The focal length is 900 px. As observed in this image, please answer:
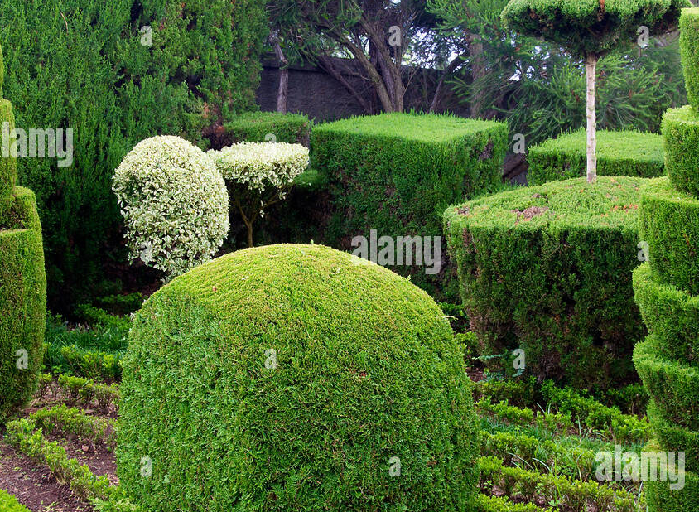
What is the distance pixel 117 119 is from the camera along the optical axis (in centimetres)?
1175

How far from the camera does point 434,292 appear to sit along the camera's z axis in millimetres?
11955

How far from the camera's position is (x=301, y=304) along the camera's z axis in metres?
5.50

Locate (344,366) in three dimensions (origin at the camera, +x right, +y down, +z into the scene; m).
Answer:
(-0.03, 0.65, 5.30)

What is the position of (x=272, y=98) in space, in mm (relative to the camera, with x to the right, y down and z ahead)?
(-1681, -3478, 20172)

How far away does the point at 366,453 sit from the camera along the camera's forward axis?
17.1ft

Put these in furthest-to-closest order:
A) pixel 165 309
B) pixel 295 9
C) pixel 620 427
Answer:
pixel 295 9
pixel 620 427
pixel 165 309

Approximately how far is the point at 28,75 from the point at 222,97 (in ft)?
9.79

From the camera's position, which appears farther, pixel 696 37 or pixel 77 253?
pixel 77 253

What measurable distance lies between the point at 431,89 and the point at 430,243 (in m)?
9.30

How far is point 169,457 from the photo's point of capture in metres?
5.92

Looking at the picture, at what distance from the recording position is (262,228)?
13.0 metres

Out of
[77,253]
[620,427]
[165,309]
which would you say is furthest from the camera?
[77,253]

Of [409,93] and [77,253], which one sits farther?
[409,93]

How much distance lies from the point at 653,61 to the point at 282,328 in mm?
12273

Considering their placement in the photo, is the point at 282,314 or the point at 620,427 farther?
the point at 620,427

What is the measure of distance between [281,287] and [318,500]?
1313 mm

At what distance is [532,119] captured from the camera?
15.5 meters

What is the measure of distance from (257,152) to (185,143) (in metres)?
1.20

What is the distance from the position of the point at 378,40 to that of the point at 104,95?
890 centimetres

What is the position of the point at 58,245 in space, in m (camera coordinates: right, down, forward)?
(-3.55, -0.12, 11.22)

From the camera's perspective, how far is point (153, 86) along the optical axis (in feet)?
39.7

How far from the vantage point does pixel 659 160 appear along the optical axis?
10.8m
